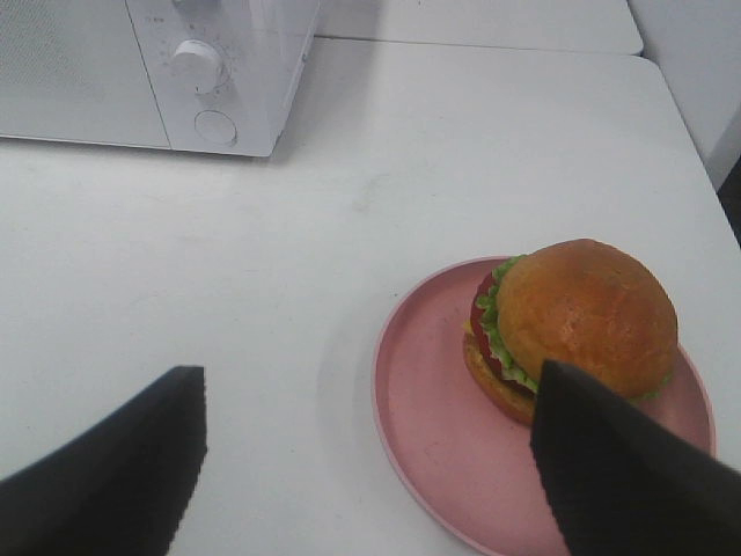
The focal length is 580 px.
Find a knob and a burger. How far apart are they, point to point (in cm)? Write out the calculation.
Knob: at (199, 68), depth ≈ 44.0 cm
Burger: at (577, 301), depth ≈ 30.6 cm
Gap across the image ≈ 29.0 cm
Depth gap = 44.0 - 30.6 = 13.4 cm
Total distance = sqrt(gap across the image^2 + depth gap^2) = sqrt(29.0^2 + 13.4^2) = 31.9 cm
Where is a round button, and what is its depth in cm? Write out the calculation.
Location: (214, 126)
Opposite edges: (195, 122), (236, 131)
Apparent size = sqrt((236 - 195)^2 + (131 - 122)^2) = 42 px
Real size ≈ 3.5 cm
Depth = focal length * real size / apparent size = 580 * 3.5 / 42 = 48.3 cm
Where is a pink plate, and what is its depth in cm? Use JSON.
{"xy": [456, 451], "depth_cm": 35.7}
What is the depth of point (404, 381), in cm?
38.6
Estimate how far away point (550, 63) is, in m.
0.67
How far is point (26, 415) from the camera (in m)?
0.37
